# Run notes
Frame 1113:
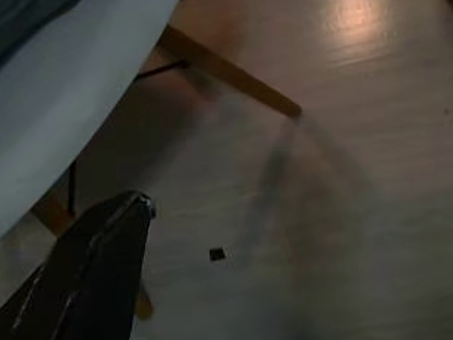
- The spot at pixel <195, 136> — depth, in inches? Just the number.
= 37.2
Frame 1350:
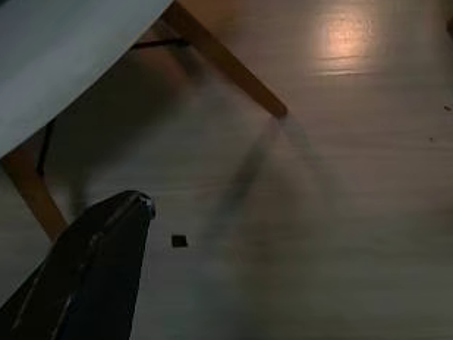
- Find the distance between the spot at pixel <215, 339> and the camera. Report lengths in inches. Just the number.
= 32.5
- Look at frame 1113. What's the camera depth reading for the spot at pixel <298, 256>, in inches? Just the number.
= 33.1
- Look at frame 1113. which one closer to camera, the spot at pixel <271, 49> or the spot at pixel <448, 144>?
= spot at pixel <448, 144>
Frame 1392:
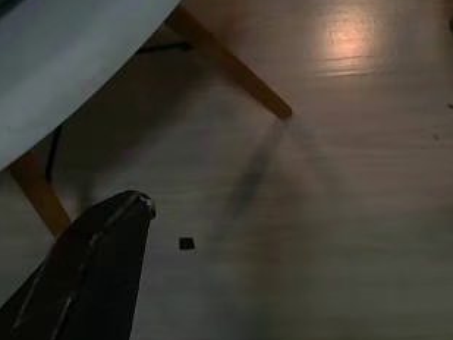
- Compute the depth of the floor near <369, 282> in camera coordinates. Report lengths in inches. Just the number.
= 31.6
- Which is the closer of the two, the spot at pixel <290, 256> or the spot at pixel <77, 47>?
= spot at pixel <77, 47>
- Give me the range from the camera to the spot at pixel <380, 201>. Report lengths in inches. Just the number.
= 32.5
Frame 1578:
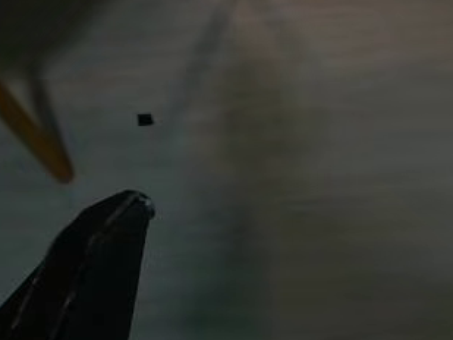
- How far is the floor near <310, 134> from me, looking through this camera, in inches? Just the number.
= 31.4
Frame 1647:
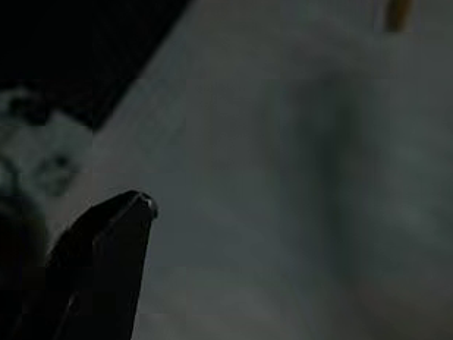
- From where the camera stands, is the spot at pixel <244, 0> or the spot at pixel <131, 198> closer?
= spot at pixel <131, 198>
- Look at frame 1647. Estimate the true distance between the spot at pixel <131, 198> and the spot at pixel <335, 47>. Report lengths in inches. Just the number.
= 30.1
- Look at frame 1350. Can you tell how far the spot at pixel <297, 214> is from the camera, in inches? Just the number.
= 33.2
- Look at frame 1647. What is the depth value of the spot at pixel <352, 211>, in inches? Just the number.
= 31.5
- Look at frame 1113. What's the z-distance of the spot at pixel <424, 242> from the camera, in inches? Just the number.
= 31.2
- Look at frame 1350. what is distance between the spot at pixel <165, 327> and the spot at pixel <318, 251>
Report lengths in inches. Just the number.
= 9.3
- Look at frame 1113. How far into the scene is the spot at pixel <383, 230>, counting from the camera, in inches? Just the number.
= 32.0
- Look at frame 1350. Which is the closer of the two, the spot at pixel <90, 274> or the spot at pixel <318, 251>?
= spot at pixel <90, 274>
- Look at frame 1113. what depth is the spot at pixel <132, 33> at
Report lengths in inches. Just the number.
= 18.9
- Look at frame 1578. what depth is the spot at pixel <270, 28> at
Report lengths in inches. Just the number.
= 32.5
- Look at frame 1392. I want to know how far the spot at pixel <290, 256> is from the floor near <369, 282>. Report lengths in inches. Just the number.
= 4.4
